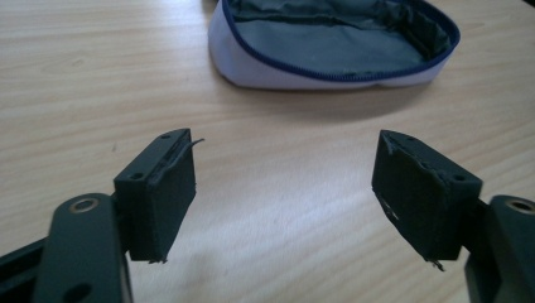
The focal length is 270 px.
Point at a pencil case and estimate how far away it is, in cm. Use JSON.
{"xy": [295, 44], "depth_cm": 25.9}
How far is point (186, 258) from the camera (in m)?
0.144
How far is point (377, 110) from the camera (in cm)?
23.6
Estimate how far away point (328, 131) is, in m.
0.212
